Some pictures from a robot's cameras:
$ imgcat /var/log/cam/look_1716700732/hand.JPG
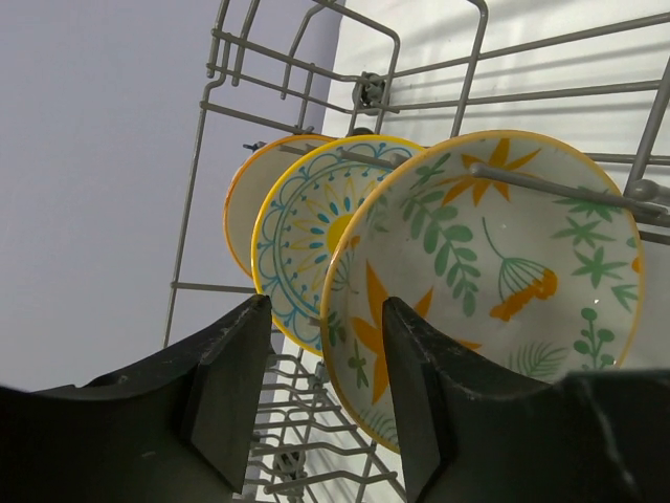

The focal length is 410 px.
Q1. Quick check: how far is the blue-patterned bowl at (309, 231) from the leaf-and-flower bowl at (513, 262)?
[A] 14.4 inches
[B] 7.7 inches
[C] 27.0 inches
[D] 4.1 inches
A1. D

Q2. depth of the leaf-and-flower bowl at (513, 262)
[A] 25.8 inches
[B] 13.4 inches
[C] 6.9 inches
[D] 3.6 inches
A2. C

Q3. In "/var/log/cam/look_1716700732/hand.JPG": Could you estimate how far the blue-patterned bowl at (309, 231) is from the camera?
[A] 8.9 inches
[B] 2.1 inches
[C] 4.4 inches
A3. A

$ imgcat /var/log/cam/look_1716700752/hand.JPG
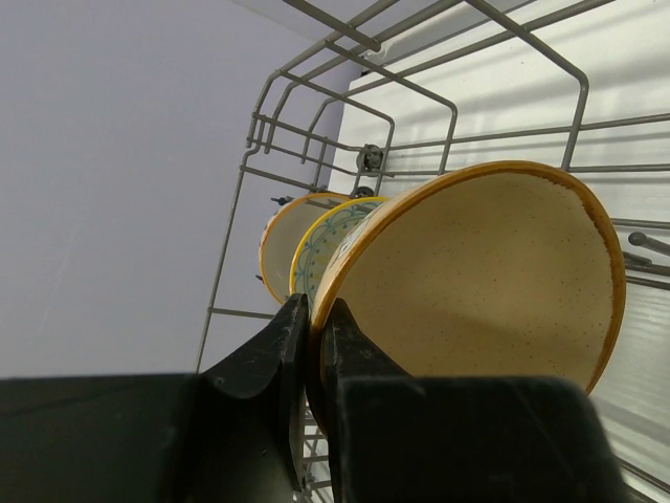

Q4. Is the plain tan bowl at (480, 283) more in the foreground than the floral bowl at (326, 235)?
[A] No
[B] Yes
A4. B

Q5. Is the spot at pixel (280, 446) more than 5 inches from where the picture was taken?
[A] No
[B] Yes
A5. A

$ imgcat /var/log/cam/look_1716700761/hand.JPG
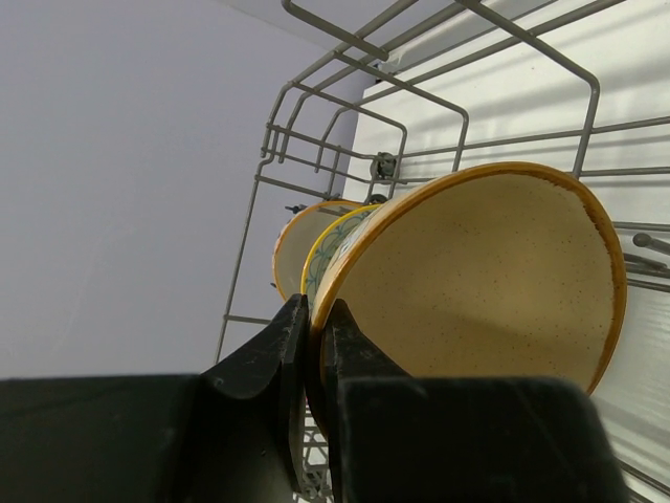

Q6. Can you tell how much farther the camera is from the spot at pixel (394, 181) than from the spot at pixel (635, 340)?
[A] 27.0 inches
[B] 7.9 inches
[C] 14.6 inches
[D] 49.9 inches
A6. B

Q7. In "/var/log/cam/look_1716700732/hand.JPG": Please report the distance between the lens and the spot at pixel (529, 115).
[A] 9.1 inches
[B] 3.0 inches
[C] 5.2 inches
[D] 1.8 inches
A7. A

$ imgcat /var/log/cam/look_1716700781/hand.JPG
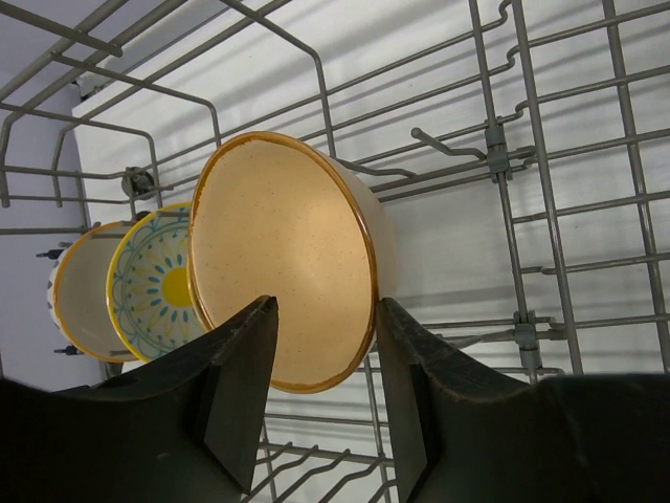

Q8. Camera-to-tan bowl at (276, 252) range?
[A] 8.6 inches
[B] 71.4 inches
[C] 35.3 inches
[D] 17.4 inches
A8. A

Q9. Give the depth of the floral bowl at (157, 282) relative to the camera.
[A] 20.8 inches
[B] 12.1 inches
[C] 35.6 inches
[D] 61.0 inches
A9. B

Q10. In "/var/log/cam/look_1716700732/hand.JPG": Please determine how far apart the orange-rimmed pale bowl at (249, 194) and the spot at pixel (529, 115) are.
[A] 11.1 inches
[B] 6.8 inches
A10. B

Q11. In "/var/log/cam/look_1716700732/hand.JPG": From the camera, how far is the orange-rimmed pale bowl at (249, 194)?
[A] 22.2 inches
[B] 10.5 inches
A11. B

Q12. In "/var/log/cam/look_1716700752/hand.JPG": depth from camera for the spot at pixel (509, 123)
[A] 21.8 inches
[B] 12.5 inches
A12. B

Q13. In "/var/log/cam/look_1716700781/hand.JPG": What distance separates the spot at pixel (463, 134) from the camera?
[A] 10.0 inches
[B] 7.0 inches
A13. A

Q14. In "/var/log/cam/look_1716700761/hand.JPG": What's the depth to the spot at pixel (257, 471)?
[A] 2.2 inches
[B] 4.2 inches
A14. A

